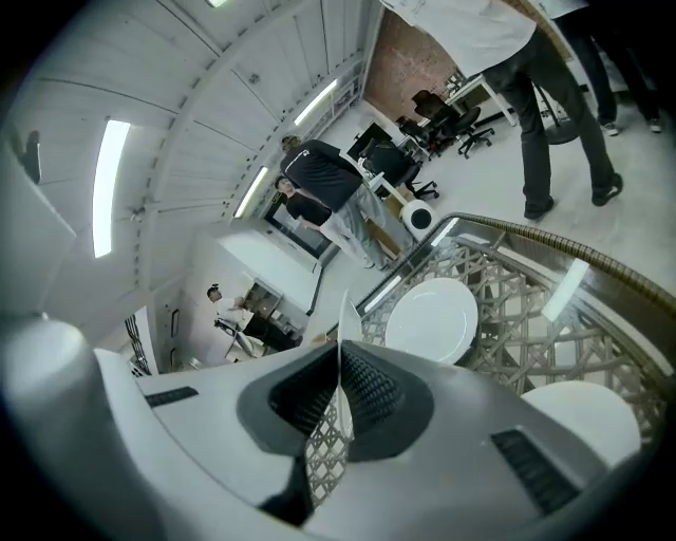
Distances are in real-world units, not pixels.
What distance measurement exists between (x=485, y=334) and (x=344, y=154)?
16.478ft

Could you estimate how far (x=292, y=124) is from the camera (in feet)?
8.324

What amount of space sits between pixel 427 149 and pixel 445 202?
268.6 cm

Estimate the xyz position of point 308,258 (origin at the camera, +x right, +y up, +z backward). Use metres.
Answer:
(-1.126, 0.227, -5.248)

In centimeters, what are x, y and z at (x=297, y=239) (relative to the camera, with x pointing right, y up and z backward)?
(-157.9, 89.8, -540.4)

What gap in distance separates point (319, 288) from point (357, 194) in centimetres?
314.5

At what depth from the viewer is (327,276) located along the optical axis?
4.138m

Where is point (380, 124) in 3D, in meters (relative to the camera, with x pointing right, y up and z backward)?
(1.090, 4.059, -3.662)

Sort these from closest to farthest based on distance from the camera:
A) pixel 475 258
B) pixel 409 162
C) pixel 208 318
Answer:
pixel 475 258, pixel 409 162, pixel 208 318

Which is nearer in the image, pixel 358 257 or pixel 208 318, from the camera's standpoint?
pixel 358 257

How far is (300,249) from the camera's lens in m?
5.235

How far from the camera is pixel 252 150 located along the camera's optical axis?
251.2 cm

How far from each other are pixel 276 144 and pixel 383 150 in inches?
87.46

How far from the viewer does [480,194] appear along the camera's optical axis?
118.3 centimetres

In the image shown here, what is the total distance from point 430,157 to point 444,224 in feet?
13.612

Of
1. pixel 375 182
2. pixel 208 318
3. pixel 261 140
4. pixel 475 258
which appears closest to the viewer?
pixel 475 258

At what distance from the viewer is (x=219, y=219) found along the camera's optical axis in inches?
122.88

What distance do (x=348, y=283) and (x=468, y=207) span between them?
1977mm

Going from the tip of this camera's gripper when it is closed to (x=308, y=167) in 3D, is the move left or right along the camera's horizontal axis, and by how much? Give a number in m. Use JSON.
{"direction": "left", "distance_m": 0.262}

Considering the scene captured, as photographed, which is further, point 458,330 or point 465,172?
point 465,172

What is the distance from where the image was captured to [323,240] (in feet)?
17.954

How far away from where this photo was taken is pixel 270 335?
247.2cm

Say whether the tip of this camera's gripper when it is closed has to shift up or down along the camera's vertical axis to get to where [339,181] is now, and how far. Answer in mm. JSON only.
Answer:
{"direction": "up", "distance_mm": 716}

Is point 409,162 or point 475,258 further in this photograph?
point 409,162

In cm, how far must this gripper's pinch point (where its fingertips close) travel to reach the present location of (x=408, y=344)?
18.3

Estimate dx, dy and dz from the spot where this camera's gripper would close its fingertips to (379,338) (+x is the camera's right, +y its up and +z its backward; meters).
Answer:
(0.081, -0.094, -0.193)

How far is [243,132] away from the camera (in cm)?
193.6
